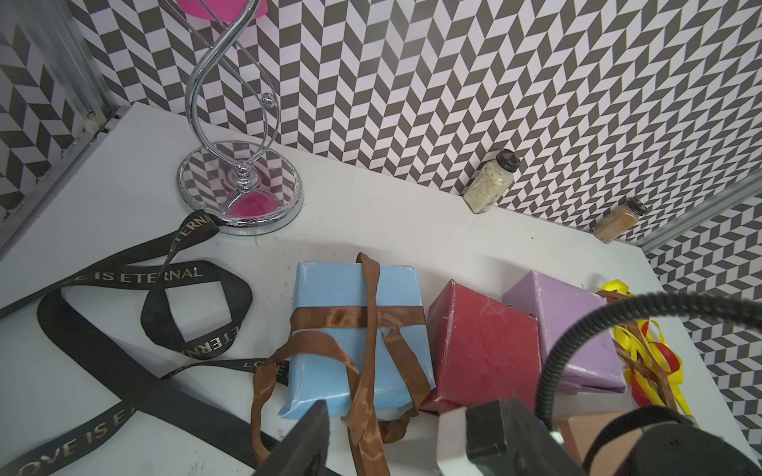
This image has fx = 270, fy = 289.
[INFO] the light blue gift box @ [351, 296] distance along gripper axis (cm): 16.8
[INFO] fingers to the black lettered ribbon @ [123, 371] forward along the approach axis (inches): 4.3
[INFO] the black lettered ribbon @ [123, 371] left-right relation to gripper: left
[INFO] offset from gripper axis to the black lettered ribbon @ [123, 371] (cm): left: 25.0, down: 11.7
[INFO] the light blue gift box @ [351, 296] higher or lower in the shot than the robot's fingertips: higher
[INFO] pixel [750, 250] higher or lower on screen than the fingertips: higher
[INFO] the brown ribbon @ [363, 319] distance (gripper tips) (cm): 18.4
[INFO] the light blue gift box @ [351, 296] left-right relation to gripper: left
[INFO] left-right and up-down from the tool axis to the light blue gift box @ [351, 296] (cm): left: 4.6, down: 8.3
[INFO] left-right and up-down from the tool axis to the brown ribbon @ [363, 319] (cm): left: 3.3, down: 9.9
